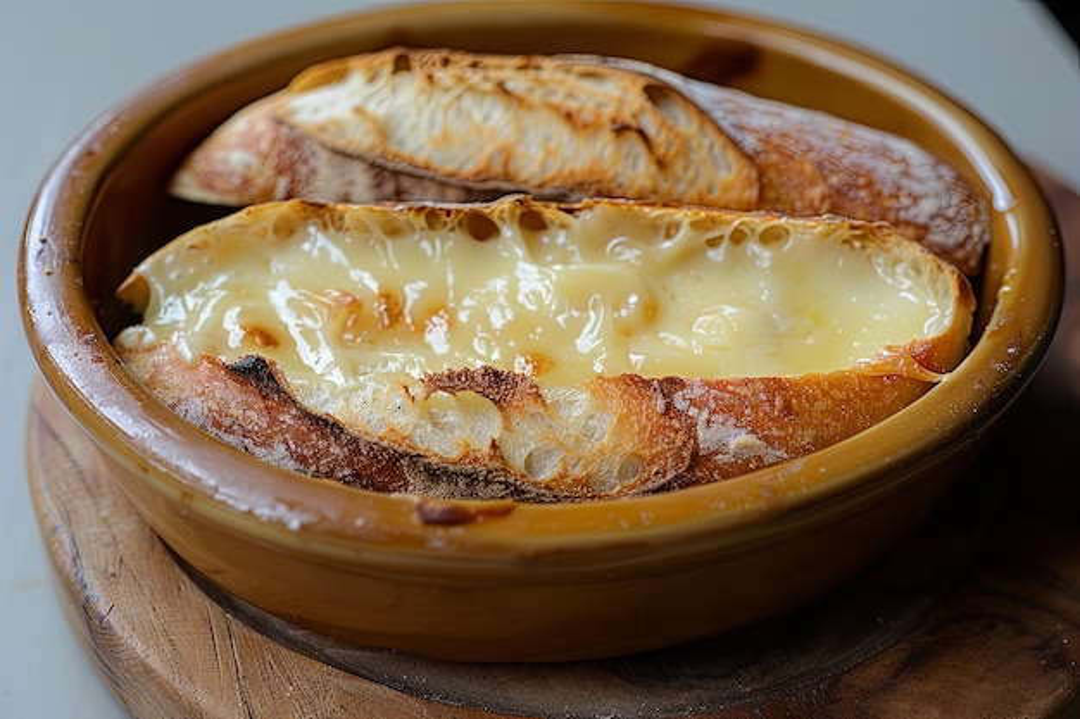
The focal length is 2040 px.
Which one is more in the foreground, the spot at (x=561, y=321) or the spot at (x=658, y=519)? Return JSON.
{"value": "spot at (x=658, y=519)"}
How far does the baguette slice @ (x=537, y=342) lie from the point of view of this shot? I need it in inches. A rough figure will do. Return JSON.
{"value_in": 17}
What's the camera depth reading for the spot at (x=406, y=376)? I need it in inches. A rough figure will do. Return JSON.
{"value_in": 17}
